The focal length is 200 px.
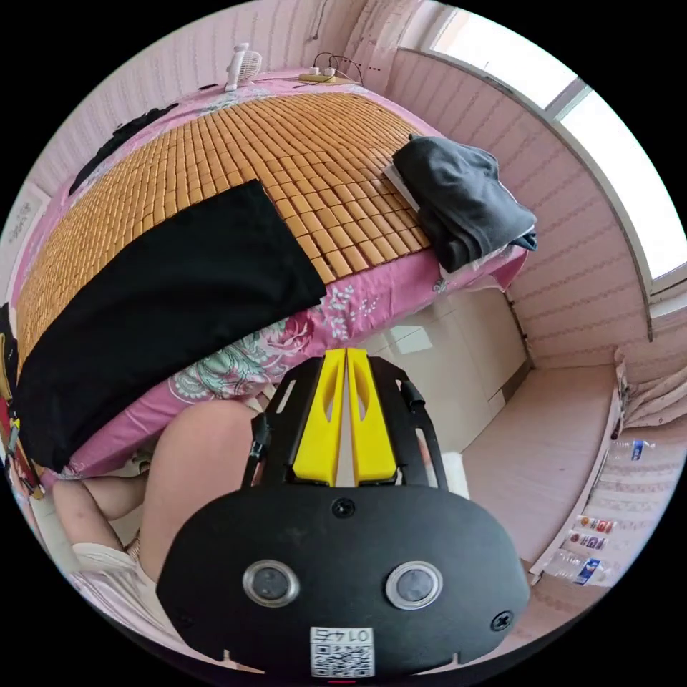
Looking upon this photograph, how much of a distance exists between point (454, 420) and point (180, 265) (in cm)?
127.6

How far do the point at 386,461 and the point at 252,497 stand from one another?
0.04m

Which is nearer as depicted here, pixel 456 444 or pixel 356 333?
pixel 356 333

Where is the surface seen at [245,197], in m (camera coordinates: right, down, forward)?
(-0.172, -0.263, 0.262)

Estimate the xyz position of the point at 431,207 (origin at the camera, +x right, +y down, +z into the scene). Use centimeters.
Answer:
(15.5, -25.4, 28.8)

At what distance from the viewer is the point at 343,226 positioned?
29.5cm

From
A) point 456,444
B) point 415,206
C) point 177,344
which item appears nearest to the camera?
point 177,344

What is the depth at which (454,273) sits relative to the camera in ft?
1.06

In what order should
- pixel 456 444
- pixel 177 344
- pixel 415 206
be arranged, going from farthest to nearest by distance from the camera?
pixel 456 444 → pixel 415 206 → pixel 177 344

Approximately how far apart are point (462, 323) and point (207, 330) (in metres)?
1.27

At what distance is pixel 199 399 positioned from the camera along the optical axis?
9.96 inches

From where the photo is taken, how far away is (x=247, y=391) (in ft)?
0.95

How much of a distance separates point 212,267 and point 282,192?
18.3 centimetres

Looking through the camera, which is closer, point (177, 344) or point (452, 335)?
point (177, 344)

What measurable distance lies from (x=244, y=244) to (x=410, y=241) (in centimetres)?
27.2

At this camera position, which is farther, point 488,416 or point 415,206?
point 488,416

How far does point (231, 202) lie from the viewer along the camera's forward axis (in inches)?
10.05

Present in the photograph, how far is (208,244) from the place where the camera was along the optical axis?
0.24 meters

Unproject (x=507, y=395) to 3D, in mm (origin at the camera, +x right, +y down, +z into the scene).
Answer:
(1152, 322, 1137)

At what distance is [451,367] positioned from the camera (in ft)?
3.43

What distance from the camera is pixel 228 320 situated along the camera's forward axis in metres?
0.24

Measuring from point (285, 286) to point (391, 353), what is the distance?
0.79m

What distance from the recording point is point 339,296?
0.945 feet
